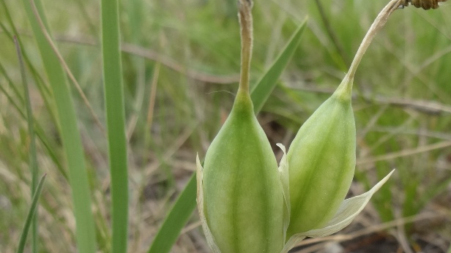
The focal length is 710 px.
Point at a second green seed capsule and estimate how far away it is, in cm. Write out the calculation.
Location: (322, 162)
Endpoints: (303, 232), (345, 78)
Apparent size = sqrt((345 - 303)**2 + (232 - 78)**2) = 160 px
True size ~ 3.9 cm
Depth = focal length * true size / apparent size = 710 * 3.9 / 160 = 17.3 cm
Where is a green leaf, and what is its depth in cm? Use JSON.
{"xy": [113, 149], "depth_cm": 23.0}
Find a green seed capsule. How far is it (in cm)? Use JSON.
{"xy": [243, 192], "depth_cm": 16.2}
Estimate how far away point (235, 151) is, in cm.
16.0
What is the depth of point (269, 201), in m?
0.164
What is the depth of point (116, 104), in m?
0.231
